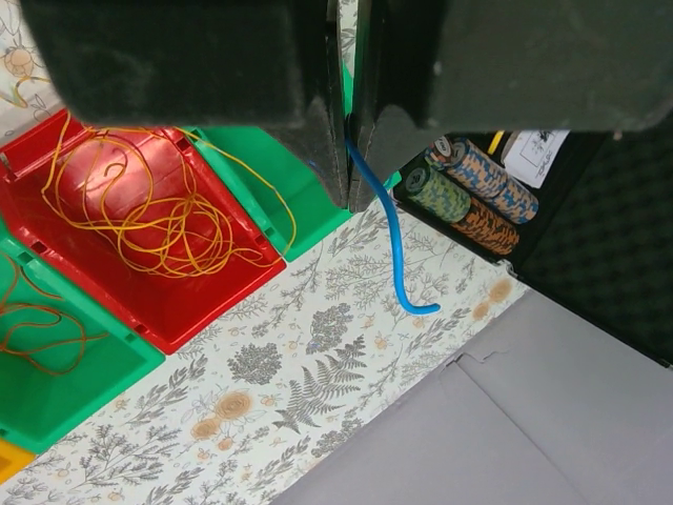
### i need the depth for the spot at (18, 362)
The camera is 34.4cm from the spot at (18, 362).

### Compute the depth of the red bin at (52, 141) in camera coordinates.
Close to 27.1cm.

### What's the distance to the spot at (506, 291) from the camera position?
59.3cm, roughly.

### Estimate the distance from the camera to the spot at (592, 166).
49.0cm or so.

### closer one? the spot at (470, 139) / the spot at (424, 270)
The spot at (470, 139) is closer to the camera.

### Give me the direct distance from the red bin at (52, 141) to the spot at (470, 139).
About 36.2cm.

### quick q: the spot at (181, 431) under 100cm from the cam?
yes

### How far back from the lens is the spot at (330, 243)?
It's 44.0cm away.

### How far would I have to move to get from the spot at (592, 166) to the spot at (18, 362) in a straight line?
It's about 62.2cm.

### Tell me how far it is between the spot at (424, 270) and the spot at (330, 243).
Roughly 13.7cm.

